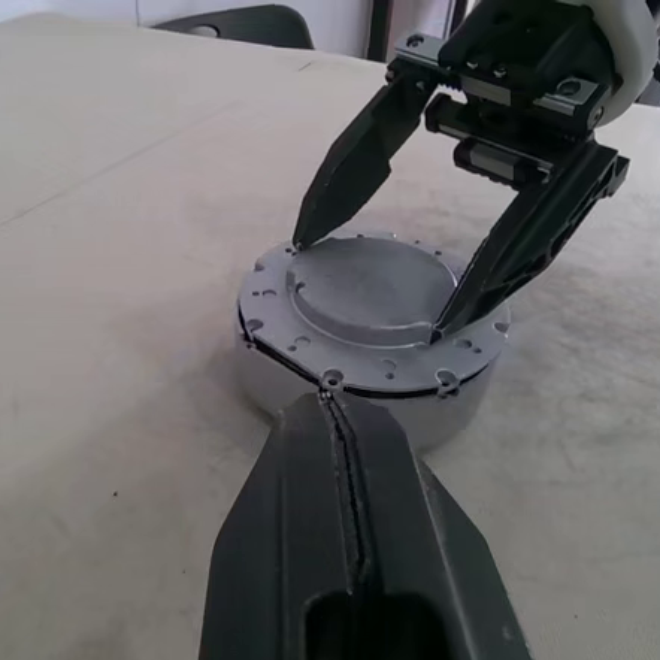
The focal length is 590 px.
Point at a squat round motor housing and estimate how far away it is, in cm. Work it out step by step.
Position in the image: (339, 314)
Endpoints: (237, 301), (494, 363)
Span in pixels = sqrt((494 - 237)^2 + (363 - 301)^2) = 264 px
Real span: about 8.8 cm
Distance = focal length * real span / span in pixels = 590 * 8.8 / 264 = 19.7 cm
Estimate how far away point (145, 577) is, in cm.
15.9
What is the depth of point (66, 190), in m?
0.336
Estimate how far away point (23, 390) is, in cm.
21.0
